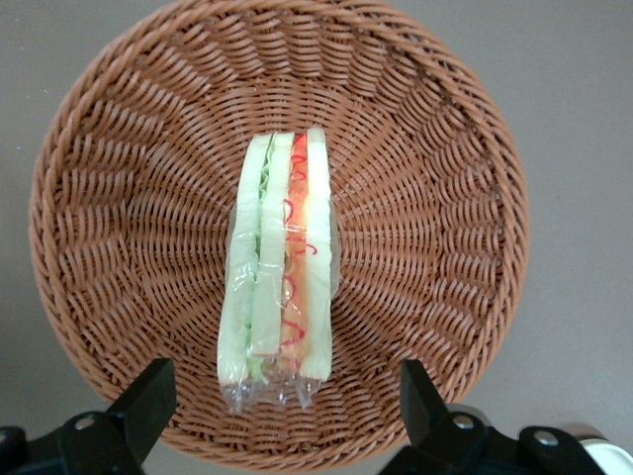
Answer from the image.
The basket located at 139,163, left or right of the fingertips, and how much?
Left 10.8 cm
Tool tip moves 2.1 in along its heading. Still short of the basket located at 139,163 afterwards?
Yes
